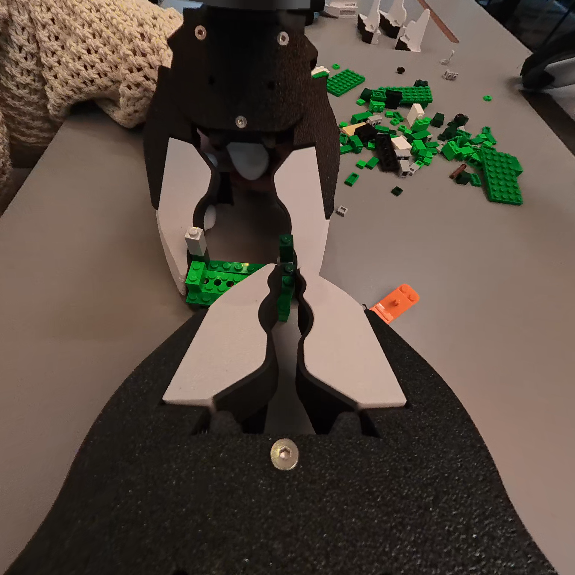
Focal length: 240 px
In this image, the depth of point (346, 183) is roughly 232 millimeters.
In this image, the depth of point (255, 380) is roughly 68 millimeters.
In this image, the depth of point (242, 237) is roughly 195 millimeters.
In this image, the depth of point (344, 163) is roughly 247 millimeters.
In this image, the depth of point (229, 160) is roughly 167 millimeters.
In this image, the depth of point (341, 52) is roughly 363 millimeters.
